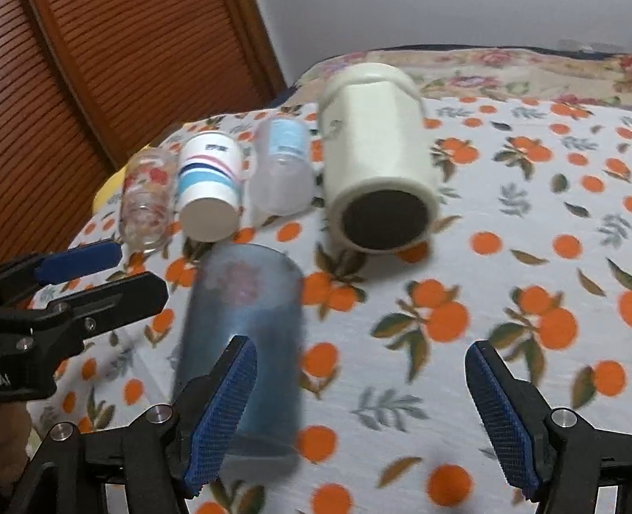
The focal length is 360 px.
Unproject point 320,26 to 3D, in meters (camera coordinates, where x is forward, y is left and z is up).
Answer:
(2.010, 0.015, 1.474)

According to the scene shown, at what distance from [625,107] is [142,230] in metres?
1.124

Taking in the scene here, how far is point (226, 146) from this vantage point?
31.7 cm

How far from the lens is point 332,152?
0.229 metres

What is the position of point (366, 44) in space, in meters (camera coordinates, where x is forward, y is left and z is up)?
(1.996, -0.286, 1.339)

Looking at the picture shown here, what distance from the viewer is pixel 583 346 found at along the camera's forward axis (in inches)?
6.04

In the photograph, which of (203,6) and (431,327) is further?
(203,6)

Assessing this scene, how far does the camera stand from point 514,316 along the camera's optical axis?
182 mm

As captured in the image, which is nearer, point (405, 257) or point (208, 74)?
point (405, 257)

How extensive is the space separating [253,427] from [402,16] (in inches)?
88.65

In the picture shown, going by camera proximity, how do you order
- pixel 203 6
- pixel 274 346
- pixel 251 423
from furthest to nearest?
pixel 203 6, pixel 274 346, pixel 251 423

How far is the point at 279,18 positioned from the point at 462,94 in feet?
5.750

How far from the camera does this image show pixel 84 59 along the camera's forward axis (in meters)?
0.690

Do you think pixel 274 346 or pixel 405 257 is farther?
pixel 405 257

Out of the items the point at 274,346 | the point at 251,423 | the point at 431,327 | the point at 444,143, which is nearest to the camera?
the point at 251,423

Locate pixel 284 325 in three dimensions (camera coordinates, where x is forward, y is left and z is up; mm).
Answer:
(184, 16, -35)

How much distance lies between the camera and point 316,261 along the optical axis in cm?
26.0

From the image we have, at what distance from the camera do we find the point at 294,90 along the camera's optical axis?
120.2 centimetres

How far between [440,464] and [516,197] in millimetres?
194

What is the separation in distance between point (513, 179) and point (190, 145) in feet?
0.930

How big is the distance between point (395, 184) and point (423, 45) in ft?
4.655

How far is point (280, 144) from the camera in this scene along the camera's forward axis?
11.10 inches

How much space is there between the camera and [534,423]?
0.226 ft
